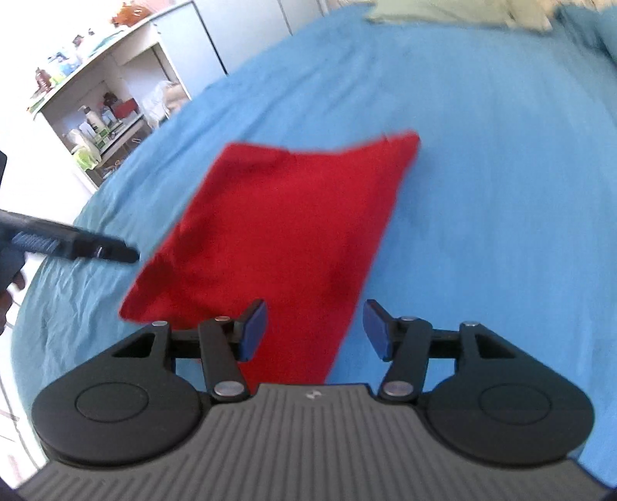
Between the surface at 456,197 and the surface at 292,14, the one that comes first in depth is the surface at 456,197.
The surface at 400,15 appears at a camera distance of 68 centimetres.
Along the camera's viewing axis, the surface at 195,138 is 44 centimetres out.
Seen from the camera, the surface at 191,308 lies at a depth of 19 centimetres.
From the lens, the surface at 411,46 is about 55 centimetres away.
